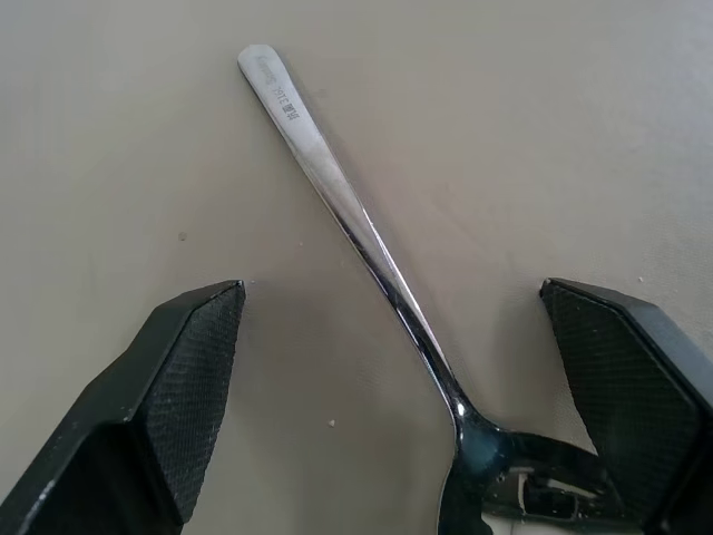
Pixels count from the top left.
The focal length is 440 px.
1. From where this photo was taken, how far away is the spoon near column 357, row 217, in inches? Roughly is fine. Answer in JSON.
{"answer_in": 4}
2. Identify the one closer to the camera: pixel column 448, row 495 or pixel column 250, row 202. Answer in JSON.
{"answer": "pixel column 448, row 495"}
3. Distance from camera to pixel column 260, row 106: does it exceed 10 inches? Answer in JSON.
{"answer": false}
